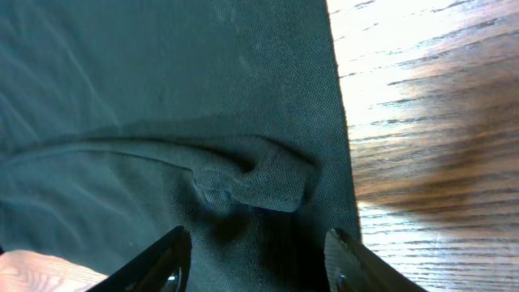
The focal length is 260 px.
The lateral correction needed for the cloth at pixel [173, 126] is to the left.
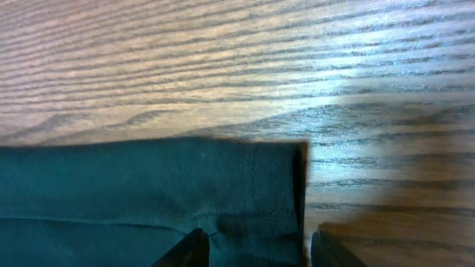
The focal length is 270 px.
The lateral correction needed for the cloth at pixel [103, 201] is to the left.
